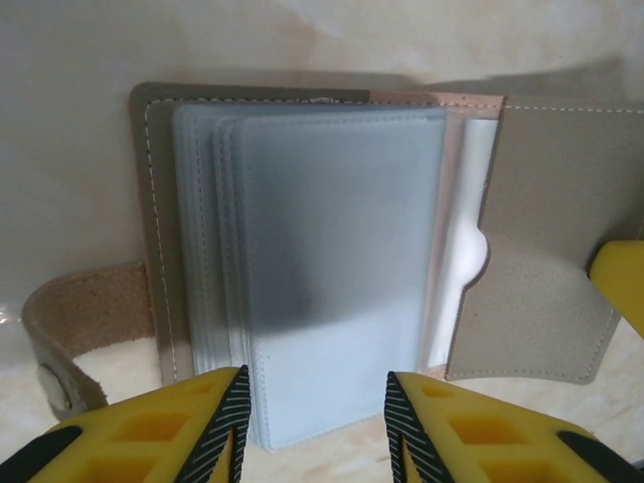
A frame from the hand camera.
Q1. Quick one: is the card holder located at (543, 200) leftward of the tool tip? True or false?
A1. false

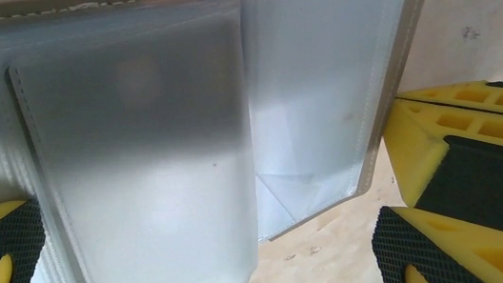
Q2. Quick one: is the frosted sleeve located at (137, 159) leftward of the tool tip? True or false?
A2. true

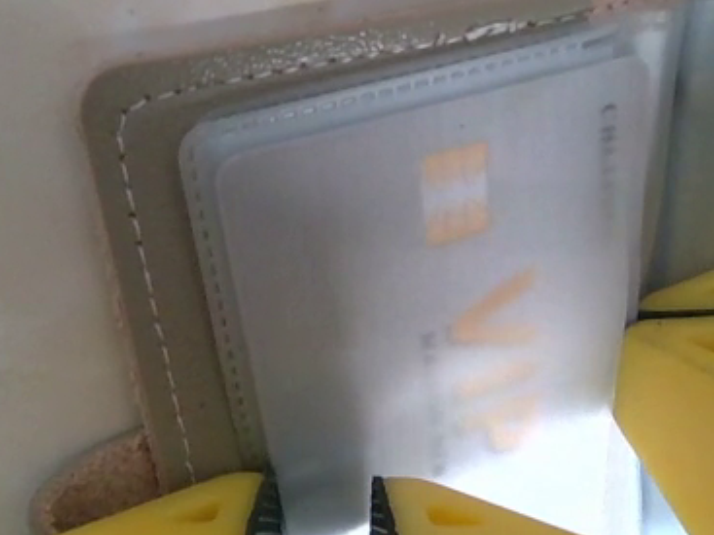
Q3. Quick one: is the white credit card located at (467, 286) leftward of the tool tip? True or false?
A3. false

